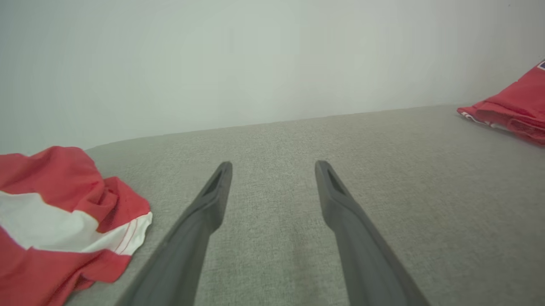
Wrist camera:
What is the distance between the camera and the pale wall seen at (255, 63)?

About 45.5cm.

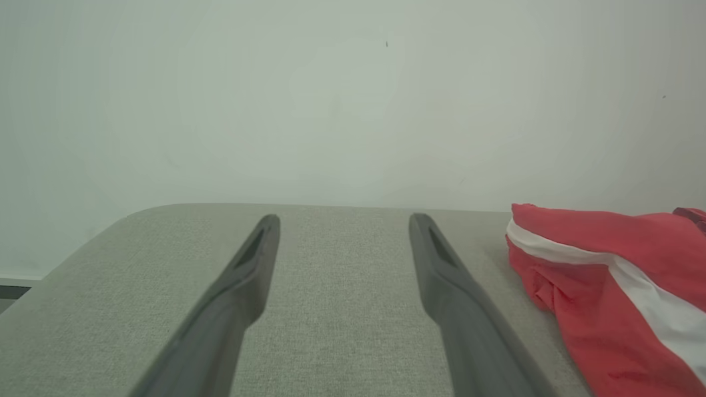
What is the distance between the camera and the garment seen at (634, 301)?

About 23.0cm.

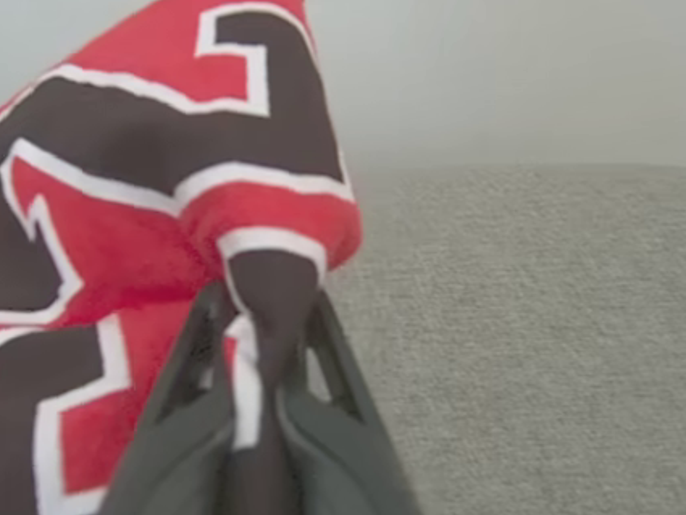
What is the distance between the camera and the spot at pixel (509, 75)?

About 40.9cm.

